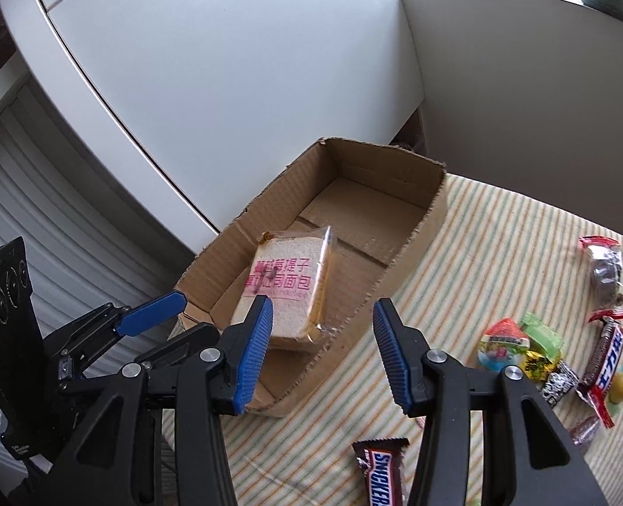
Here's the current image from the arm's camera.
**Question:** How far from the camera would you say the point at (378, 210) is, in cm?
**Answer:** The camera is 29.1 cm from the point at (378, 210).

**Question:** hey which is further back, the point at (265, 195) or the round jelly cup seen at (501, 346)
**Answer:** The point at (265, 195), I'd say.

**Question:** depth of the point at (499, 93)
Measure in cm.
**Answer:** 43.8 cm.

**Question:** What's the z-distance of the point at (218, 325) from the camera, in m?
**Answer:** Maybe 0.287 m.

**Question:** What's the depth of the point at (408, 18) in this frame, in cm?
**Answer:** About 42.4 cm.

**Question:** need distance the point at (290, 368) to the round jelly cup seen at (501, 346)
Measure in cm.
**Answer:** Around 18.1 cm.

